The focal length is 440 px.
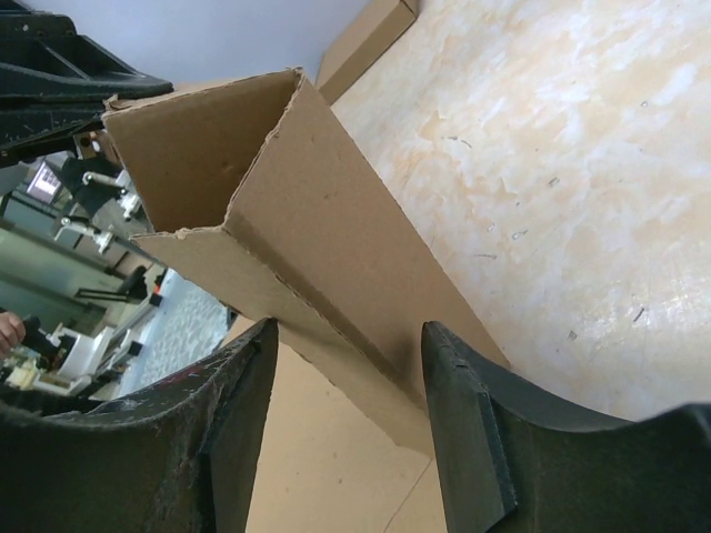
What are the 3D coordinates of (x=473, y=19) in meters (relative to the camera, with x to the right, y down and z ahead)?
(0.124, -0.263, 0.451)

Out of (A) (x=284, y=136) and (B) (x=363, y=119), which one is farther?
(B) (x=363, y=119)

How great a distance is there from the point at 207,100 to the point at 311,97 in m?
0.030

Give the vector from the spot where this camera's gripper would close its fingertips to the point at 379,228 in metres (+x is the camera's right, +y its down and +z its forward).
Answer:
(0.012, -0.035, 0.002)

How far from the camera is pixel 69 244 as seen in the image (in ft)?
13.301

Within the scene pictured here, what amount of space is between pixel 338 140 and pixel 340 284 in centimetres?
4.6

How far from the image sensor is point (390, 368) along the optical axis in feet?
0.480

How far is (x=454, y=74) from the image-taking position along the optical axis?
0.429 metres

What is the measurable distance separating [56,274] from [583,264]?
4.714 metres

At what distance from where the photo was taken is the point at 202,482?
7.4cm

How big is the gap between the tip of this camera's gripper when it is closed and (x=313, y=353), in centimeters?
2.4

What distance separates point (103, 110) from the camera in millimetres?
210

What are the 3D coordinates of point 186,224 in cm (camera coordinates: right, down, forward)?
(-5.1, -1.4, 13.2)

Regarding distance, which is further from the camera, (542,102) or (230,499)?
(542,102)

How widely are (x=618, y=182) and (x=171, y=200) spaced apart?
223mm

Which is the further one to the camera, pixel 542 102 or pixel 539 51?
pixel 539 51

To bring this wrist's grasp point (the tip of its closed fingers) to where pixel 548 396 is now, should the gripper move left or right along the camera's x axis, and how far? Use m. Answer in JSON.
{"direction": "right", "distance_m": 0.040}

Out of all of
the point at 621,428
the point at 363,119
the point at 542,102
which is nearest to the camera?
the point at 621,428

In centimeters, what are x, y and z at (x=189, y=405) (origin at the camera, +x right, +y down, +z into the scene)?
(-2.8, 2.3, 7.3)

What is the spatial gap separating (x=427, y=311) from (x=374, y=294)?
0.037 meters

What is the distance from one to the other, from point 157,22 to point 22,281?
405.1cm

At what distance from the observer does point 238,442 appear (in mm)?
98

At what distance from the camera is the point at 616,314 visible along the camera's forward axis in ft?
0.660

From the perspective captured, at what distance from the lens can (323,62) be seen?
28.62 inches

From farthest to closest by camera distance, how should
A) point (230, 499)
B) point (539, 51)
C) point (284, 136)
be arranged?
1. point (539, 51)
2. point (284, 136)
3. point (230, 499)

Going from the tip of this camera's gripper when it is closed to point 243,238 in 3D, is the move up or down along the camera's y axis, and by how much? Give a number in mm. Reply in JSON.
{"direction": "up", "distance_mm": 28}

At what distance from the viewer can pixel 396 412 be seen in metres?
0.191
